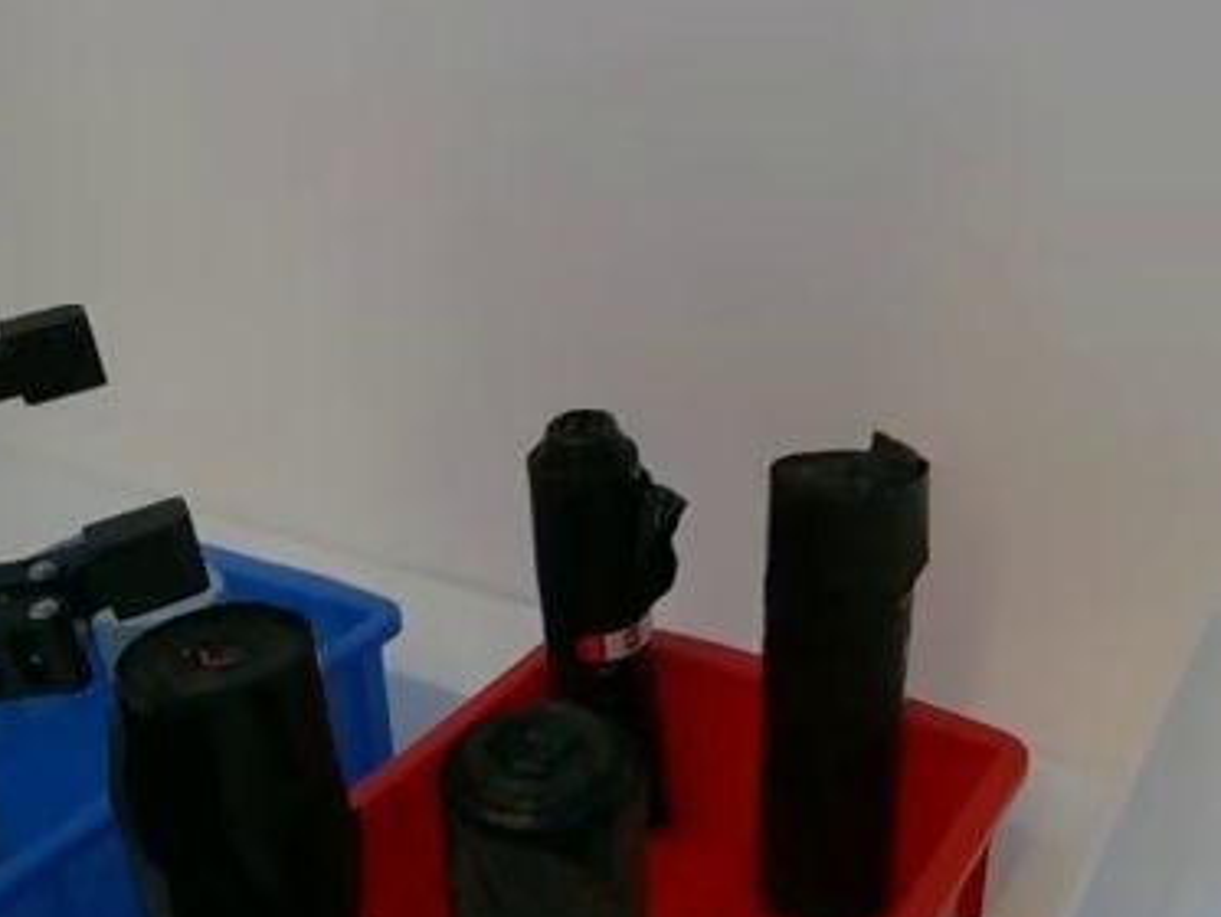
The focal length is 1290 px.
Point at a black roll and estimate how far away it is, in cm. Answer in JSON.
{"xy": [846, 509], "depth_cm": 36.7}
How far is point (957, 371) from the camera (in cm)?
47.7
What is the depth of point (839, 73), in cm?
45.3
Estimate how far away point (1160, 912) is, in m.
0.424
